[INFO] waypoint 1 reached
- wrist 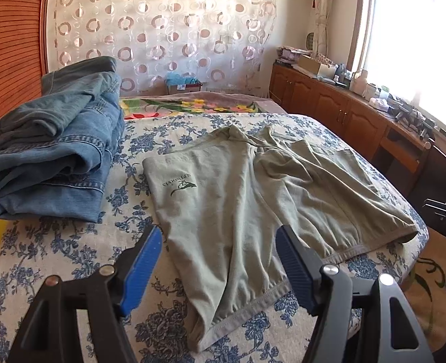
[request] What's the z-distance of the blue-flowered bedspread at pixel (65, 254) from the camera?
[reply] ~6.4 in.
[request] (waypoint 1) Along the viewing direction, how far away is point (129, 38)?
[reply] ~56.7 in.
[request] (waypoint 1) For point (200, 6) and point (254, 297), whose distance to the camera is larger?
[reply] Point (200, 6).
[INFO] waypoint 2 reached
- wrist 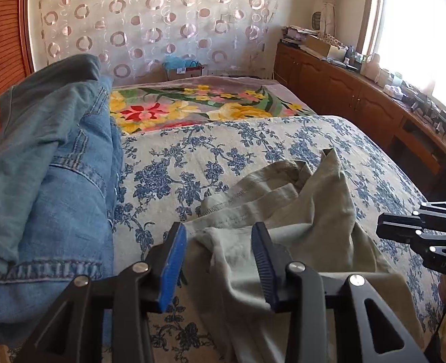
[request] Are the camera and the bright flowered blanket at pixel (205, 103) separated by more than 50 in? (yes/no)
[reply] No.
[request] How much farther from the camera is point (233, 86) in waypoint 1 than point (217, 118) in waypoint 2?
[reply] 45.5 in.
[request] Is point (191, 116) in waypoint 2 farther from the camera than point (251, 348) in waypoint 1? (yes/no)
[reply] Yes.
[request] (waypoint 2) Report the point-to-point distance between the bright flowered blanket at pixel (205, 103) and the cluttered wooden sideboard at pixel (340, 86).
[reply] ~42.8 in.
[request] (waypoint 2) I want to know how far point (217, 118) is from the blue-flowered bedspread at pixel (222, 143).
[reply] ~25.6 in.
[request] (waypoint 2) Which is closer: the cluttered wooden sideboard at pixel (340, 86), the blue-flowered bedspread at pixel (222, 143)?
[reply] The blue-flowered bedspread.
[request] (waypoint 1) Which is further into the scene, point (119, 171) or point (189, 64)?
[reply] Point (189, 64).
